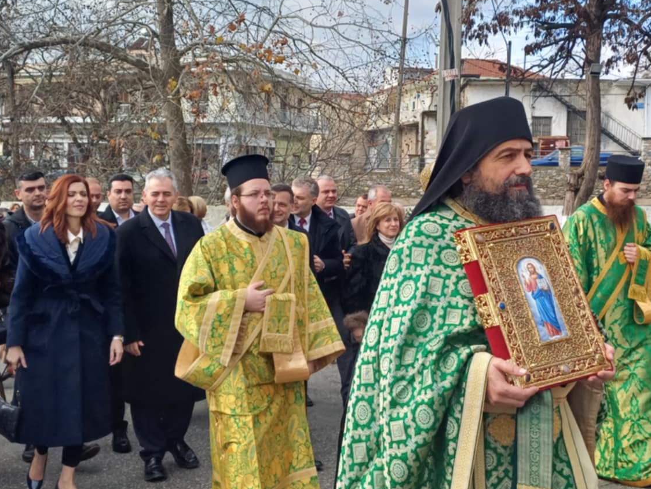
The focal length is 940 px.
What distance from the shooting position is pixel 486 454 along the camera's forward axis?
9.43 ft

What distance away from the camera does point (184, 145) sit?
13.2m

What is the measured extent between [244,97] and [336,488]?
33.2 feet

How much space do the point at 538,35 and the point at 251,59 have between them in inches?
267

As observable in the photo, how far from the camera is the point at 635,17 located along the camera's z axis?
16443 mm

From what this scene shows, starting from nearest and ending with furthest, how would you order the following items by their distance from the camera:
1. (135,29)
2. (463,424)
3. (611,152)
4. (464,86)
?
(463,424), (464,86), (135,29), (611,152)

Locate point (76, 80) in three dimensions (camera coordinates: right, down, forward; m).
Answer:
(-3.40, -2.23, 12.61)

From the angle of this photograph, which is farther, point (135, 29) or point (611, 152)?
point (611, 152)

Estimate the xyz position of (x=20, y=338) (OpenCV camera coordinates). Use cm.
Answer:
(-176, 54, 544)

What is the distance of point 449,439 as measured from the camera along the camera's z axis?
277 centimetres

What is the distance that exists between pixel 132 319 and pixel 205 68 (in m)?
6.68

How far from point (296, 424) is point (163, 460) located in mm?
1835

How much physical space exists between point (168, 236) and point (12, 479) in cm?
186

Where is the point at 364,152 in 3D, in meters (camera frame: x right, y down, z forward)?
(0.60, -1.42, 14.42)

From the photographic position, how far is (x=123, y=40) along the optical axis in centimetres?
1267

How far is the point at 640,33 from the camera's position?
54.3 ft

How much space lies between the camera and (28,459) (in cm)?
656

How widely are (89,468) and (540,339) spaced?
448 centimetres

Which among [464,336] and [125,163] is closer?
[464,336]

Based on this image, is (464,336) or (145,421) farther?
(145,421)

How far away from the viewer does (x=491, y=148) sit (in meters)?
2.85

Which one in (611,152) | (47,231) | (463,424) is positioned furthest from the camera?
(611,152)

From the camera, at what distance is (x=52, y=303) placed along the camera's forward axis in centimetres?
553
